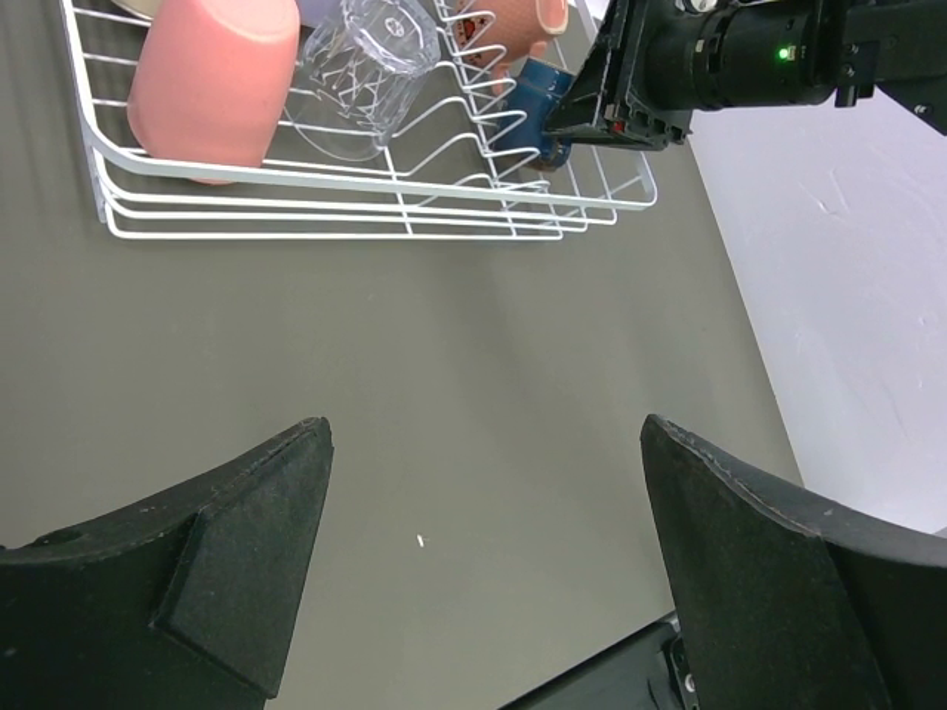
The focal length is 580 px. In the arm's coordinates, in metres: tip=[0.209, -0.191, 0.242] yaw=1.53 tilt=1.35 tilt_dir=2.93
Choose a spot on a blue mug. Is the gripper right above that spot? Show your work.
Blue mug: pixel (543, 82)
Going straight down, the gripper lands at: (238, 525)
Gap right in the picture ~ 0.150 m
Gap up in the picture ~ 0.346 m
Picture right, in the arm's axes = (cos(yaw), sin(yaw)) = (cos(1.53), sin(1.53)) = (0.041, 0.999)
Picture up, in the arm's axes = (-sin(yaw), cos(yaw)) = (-0.999, 0.041)
Move = gap right * picture right + gap up * picture up = 0.150 * (0.041, 0.999) + 0.346 * (-0.999, 0.041) = (-0.340, 0.164) m
Target = tip + move = (0.209, -0.191) + (-0.340, 0.164) = (-0.131, -0.027) m
Length of the move = sqrt((-0.340)**2 + 0.164**2) = 0.377 m
Lined up (within 0.02 m)? 0.377 >= 0.02, so no
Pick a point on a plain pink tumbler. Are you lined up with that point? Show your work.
Plain pink tumbler: pixel (212, 82)
Going straight down, the gripper lands at: (238, 525)
Gap right in the picture ~ -0.074 m
Gap up in the picture ~ 0.185 m
Picture right, in the arm's axes = (cos(yaw), sin(yaw)) = (cos(1.53), sin(1.53)) = (0.041, 0.999)
Picture up, in the arm's axes = (-sin(yaw), cos(yaw)) = (-0.999, 0.041)
Move = gap right * picture right + gap up * picture up = -0.074 * (0.041, 0.999) + 0.185 * (-0.999, 0.041) = (-0.188, -0.066) m
Target = tip + move = (0.209, -0.191) + (-0.188, -0.066) = (0.021, -0.257) m
Length of the move = sqrt((-0.188)**2 + (-0.066)**2) = 0.199 m
Lined up (within 0.02 m)? 0.199 >= 0.02, so no
